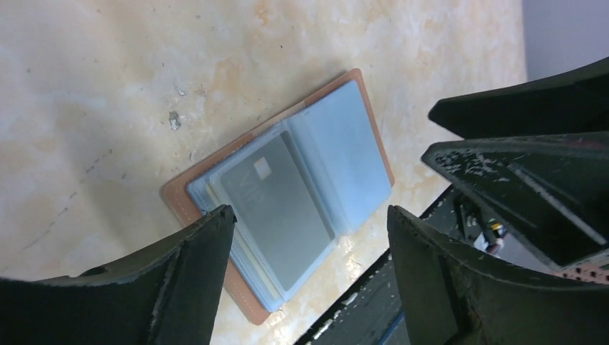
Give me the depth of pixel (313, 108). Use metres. 0.200 m.
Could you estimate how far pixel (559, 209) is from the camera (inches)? 5.3 in.
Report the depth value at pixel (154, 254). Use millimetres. 86 mm.
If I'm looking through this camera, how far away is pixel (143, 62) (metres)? 0.143 m.
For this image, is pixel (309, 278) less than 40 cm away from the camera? Yes.
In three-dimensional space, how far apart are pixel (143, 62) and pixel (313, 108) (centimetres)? 9.9 cm.
